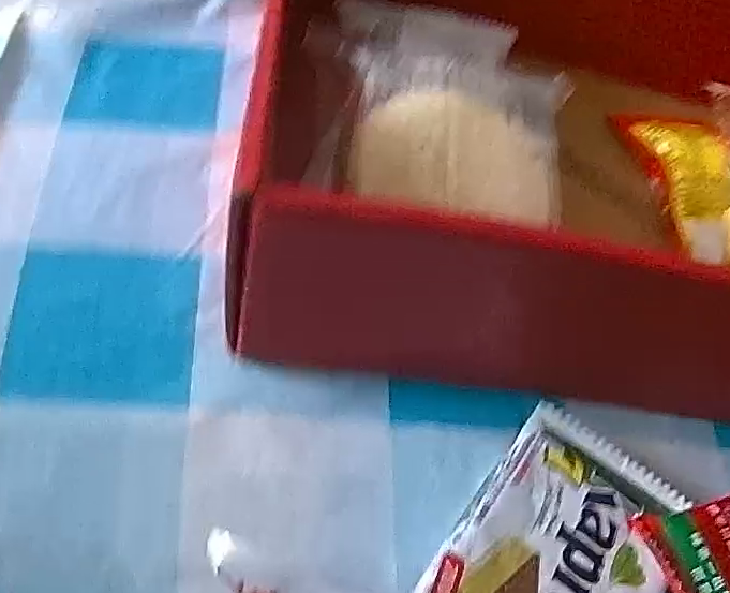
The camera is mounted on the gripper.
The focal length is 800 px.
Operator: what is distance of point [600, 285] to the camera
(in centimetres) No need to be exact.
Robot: 20
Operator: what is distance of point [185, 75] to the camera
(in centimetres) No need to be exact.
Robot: 30
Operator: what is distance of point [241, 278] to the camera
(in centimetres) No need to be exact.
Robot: 20
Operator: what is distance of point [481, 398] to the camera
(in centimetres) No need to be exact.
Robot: 24
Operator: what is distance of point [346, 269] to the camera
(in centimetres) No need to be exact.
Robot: 19
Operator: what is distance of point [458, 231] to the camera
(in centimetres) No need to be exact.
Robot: 18
